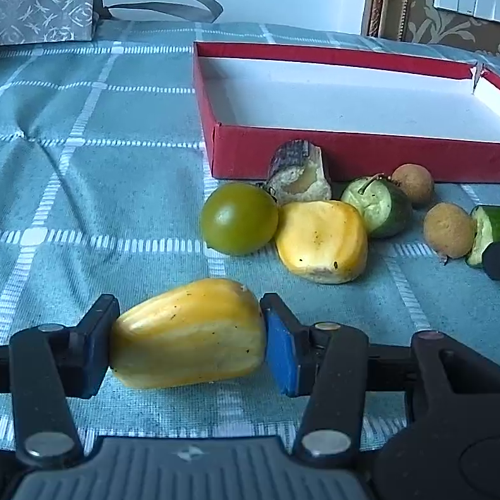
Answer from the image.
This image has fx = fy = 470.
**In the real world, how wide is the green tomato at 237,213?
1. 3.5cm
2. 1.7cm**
1

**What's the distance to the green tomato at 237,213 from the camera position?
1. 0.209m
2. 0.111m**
1

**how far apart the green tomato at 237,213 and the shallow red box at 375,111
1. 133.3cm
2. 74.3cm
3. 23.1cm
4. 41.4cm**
3

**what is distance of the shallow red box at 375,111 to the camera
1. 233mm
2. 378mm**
2

